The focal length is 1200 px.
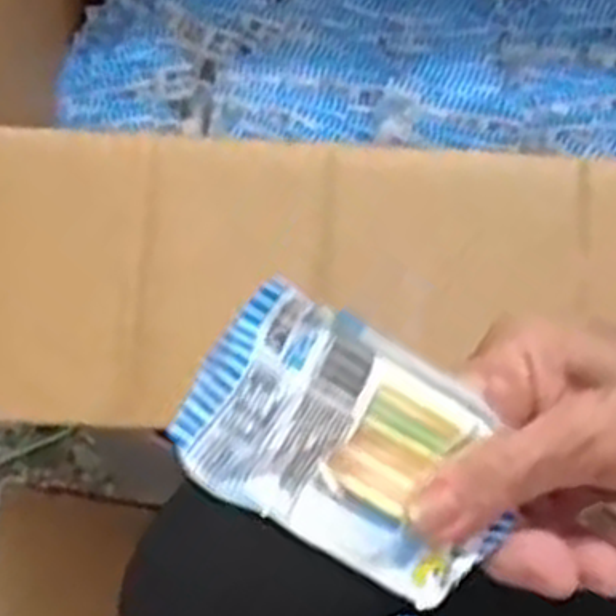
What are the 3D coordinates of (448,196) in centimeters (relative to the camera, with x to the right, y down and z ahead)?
(5.8, -4.6, 49.1)

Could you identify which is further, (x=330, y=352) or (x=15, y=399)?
(x=15, y=399)

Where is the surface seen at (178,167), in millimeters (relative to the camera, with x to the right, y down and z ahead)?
(-53, -58, 491)

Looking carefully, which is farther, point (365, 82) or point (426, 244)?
point (365, 82)

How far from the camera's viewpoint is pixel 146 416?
1.568ft

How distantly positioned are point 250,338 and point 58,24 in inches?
18.46

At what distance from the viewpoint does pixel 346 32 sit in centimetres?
75.6

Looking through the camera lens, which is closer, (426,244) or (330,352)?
(330,352)

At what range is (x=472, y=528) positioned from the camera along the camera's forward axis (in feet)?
1.130

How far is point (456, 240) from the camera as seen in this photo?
0.488 meters

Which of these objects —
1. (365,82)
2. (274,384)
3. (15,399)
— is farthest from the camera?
(365,82)

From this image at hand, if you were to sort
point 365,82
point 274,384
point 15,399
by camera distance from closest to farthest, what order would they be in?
point 274,384 → point 15,399 → point 365,82

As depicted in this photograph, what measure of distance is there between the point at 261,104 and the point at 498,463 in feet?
1.454

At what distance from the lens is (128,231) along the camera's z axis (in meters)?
0.487

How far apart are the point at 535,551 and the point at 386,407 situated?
6.0cm

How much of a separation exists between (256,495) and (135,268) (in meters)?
0.175

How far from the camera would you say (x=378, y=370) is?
1.121 feet

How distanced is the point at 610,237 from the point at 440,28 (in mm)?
295

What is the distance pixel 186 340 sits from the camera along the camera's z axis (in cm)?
48.0

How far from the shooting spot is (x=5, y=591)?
1.949 feet

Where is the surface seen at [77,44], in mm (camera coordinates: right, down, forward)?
(-145, -166, 752)

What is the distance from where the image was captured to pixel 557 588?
1.115 ft

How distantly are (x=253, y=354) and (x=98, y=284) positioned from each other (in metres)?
0.171
